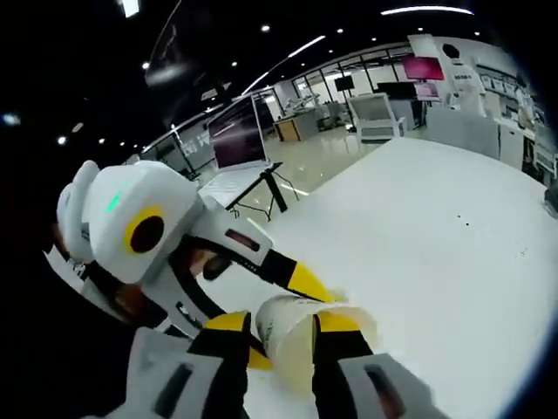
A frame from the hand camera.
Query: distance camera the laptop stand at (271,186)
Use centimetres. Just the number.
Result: 77.0
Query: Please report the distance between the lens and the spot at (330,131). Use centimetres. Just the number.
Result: 462.4
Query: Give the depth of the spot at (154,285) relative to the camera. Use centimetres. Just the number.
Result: 10.5
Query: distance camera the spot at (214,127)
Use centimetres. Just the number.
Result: 65.1
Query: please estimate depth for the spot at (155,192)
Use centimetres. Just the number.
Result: 7.2
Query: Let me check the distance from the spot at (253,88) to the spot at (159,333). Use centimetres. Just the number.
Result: 655.9
